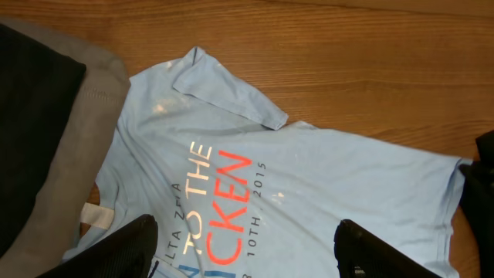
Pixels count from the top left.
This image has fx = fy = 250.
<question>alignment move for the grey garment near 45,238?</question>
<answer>left 22.6 centimeters, down 14.9 centimeters</answer>
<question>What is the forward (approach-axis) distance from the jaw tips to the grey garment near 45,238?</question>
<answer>12.9 centimeters</answer>
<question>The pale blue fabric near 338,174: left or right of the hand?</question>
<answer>right</answer>
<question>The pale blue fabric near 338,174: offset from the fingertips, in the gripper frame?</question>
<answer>right 16.7 centimeters, down 18.9 centimeters, forward 31.5 centimeters</answer>
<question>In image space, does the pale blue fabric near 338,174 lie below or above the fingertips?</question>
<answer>above</answer>
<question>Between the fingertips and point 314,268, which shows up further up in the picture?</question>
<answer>the fingertips</answer>
